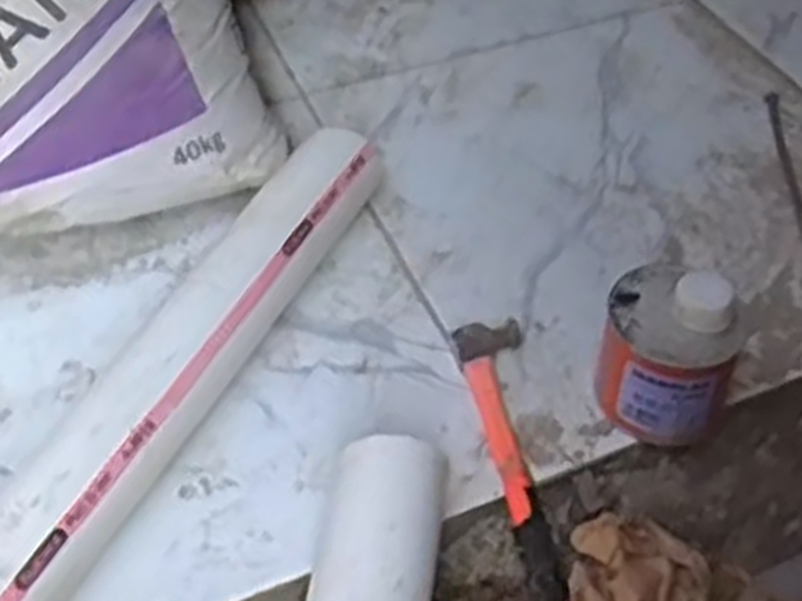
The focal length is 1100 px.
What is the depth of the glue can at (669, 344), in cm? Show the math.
Edge pixels: (668, 263), (668, 447)
True size ≈ 13.5 cm
Apparent size = 447 − 263 = 184 px
Distance = focal length × true size / apparent size = 1100 × 13.5 / 184 = 80.7 cm
